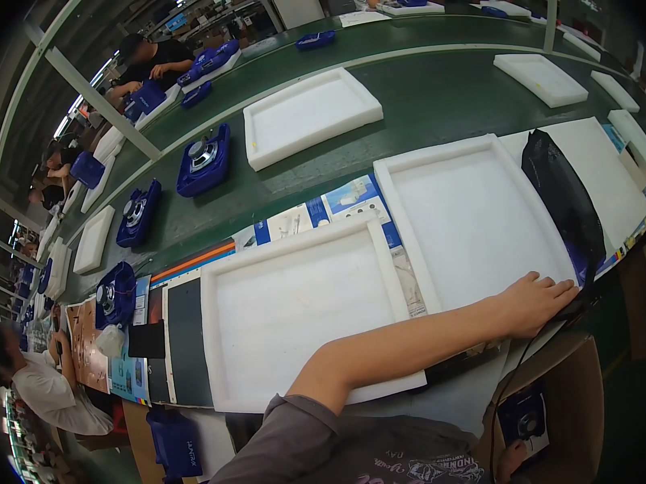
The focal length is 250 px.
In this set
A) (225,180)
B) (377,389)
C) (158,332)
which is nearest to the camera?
(377,389)

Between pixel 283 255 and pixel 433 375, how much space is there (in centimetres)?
47.0

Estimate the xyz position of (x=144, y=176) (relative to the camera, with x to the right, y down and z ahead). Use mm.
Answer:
(-795, -298, 861)

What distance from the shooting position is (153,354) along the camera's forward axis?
461 millimetres

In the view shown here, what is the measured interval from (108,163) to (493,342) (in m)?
2.103

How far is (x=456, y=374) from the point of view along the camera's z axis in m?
0.496

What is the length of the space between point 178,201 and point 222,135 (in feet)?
0.797

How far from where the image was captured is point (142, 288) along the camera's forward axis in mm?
556

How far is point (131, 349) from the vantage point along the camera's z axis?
1.589 ft

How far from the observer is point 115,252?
725 mm

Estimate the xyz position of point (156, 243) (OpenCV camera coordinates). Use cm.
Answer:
(-51.1, 0.1, 63.3)

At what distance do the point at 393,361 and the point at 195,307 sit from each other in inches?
17.35

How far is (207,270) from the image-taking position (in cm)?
43.8

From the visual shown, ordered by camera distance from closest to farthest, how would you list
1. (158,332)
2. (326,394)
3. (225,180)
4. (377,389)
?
(326,394) → (377,389) → (158,332) → (225,180)

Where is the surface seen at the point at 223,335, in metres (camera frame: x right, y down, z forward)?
(-0.183, 0.172, 0.406)

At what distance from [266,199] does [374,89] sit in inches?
18.23

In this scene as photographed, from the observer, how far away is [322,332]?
37.0 centimetres

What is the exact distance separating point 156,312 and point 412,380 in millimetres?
589

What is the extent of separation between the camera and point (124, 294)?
0.545 meters

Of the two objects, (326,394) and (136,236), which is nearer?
(326,394)

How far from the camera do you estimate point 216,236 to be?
1.758 feet

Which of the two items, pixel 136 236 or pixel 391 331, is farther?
pixel 136 236
